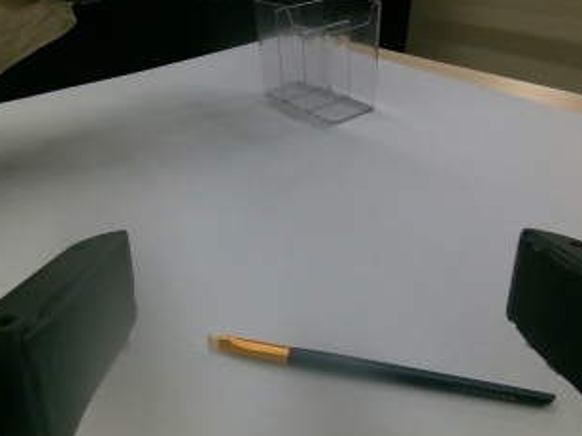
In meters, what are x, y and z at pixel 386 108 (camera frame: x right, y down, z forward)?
(0.096, -0.111, 0.417)

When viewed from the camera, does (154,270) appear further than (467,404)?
Yes

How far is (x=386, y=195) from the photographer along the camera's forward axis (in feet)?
0.971

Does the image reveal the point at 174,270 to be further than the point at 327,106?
No

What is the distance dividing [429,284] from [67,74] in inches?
39.15

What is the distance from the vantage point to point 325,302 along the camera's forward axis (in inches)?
8.63

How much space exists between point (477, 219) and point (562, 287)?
0.664 ft

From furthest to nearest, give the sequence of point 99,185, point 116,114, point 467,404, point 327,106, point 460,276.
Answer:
point 116,114, point 327,106, point 99,185, point 460,276, point 467,404

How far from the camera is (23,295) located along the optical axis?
6.2cm

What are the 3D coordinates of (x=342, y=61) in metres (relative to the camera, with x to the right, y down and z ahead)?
(0.047, -0.142, 0.372)

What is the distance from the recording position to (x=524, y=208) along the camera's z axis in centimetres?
27.1

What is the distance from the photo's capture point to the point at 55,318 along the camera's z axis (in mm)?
60

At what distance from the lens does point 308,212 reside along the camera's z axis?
11.28 inches

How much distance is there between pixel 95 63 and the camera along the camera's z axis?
94.8 cm

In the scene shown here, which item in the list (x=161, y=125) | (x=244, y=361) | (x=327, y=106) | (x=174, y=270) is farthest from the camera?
(x=161, y=125)

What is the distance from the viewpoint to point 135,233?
28.2cm

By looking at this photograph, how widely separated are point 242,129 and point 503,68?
4.315 feet

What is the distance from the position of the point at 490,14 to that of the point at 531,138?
1253 millimetres

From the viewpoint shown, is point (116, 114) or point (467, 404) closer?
point (467, 404)

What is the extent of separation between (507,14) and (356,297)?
1.454 m

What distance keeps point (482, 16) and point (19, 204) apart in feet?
4.923

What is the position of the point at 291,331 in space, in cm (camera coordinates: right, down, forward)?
(0.0, 5.7, 20.6)

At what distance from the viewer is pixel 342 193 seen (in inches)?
11.88
